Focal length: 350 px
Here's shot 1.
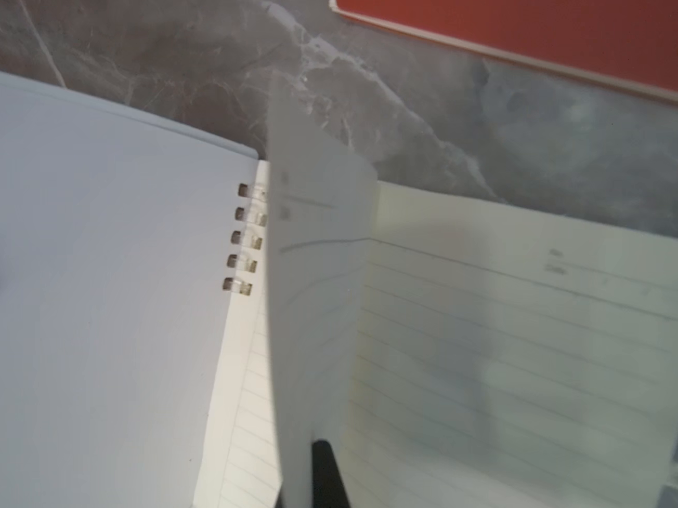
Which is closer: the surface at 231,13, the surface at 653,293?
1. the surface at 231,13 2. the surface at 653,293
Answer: 2
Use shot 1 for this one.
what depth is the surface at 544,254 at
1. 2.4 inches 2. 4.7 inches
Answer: 2
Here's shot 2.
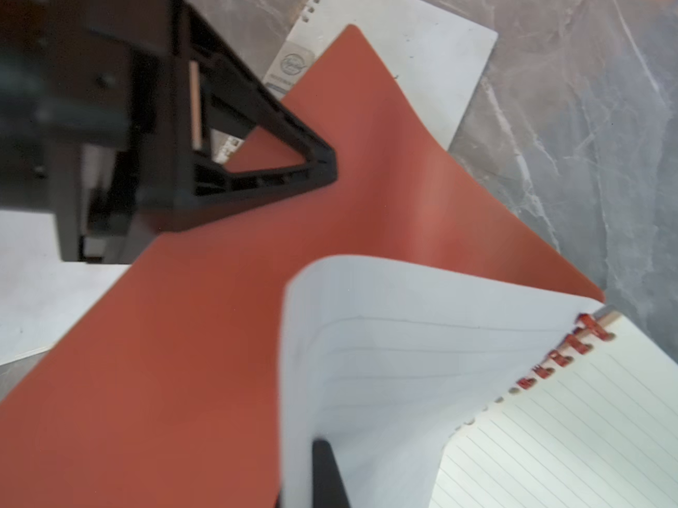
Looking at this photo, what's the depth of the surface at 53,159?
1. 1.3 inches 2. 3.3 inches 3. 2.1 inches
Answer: 2
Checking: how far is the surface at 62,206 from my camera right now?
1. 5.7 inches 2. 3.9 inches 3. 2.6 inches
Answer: 2
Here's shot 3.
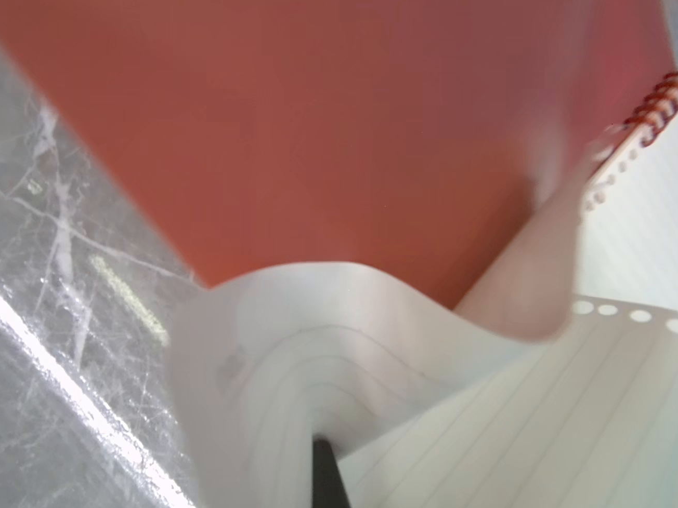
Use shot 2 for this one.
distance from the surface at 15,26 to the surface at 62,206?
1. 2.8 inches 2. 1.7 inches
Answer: 2
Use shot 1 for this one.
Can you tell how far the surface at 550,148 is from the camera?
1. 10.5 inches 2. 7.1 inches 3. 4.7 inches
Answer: 3
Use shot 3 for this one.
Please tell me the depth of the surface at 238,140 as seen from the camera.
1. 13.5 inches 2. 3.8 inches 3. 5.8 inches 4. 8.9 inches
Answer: 3
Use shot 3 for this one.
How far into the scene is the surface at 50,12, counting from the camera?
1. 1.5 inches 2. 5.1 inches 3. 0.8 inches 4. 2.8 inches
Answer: 2
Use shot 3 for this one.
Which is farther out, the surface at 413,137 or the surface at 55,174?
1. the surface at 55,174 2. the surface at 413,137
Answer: 2
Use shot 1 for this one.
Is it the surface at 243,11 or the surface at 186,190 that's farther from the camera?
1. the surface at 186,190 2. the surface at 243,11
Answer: 2
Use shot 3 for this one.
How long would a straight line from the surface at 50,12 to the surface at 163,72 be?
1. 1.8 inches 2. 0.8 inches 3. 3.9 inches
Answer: 1
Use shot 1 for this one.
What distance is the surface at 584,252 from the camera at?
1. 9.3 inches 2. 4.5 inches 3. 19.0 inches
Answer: 2
